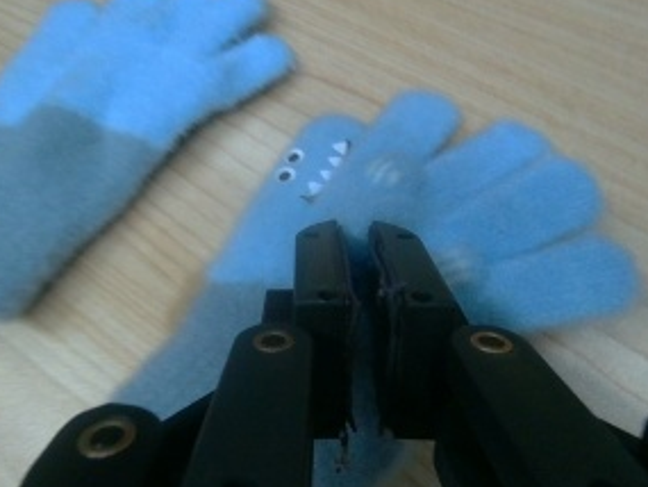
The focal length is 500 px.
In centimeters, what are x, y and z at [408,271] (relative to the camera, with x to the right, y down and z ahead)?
(1.4, 0.5, 8.3)

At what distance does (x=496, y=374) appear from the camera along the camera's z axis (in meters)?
0.063

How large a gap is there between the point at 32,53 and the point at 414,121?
12.7 centimetres

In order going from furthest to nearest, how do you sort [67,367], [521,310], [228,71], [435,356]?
[228,71] → [67,367] → [521,310] → [435,356]

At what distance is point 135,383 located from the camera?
0.114m

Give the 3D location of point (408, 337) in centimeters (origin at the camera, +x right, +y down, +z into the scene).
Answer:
(1.2, 1.4, 7.4)

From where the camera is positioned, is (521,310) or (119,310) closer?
(521,310)

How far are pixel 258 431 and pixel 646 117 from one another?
0.147m

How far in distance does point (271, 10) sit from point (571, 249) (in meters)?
0.126

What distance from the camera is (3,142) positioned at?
132 millimetres

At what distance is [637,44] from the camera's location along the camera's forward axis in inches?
6.11

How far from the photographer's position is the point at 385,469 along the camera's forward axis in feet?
0.306

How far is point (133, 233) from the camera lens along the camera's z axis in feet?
0.458

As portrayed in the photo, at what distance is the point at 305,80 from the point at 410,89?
33mm

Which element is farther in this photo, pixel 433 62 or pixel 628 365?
pixel 433 62

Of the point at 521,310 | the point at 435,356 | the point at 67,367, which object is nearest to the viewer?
the point at 435,356

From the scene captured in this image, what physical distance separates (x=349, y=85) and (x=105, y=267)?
0.299 feet

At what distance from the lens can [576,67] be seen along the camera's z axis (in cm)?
15.3

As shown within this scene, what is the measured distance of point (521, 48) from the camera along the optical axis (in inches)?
6.18

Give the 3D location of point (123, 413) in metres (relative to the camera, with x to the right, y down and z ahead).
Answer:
(-0.024, 0.021, 0.059)

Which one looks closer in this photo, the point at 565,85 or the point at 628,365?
the point at 628,365

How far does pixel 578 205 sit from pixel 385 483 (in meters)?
0.072

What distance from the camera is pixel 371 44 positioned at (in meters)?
0.161
